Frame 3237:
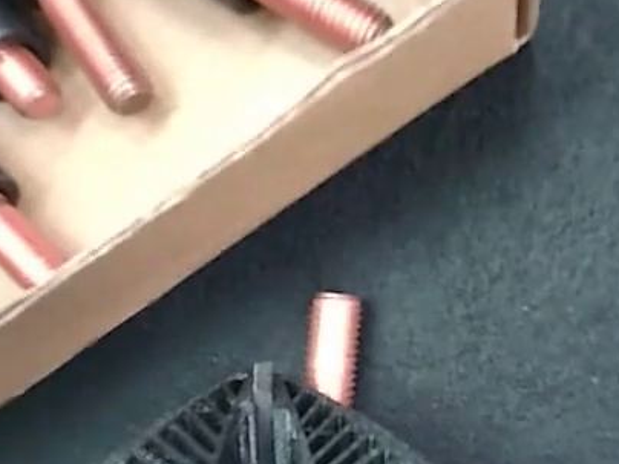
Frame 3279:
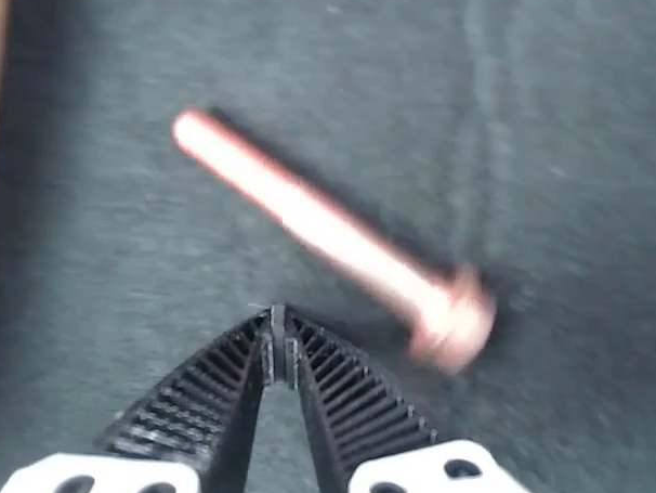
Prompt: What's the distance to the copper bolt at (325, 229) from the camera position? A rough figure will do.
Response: ~12 cm.

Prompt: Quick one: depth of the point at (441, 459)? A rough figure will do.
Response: ~8 cm.

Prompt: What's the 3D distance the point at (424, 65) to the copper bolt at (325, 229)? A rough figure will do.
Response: ~5 cm.

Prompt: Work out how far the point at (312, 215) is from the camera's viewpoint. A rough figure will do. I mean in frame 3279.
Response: ~12 cm.

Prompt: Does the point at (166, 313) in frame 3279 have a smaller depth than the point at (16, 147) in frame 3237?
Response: Yep.

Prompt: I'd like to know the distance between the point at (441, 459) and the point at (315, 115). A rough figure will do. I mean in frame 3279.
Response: ~8 cm.

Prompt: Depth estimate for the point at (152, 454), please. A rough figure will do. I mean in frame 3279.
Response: ~8 cm.

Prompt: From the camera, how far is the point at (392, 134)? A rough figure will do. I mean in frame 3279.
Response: ~13 cm.

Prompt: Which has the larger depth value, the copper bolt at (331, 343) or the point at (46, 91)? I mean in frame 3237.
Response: The point at (46, 91).

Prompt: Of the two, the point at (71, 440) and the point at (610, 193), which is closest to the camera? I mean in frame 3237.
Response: The point at (610, 193).

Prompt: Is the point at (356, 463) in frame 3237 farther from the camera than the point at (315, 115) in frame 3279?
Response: Nope.

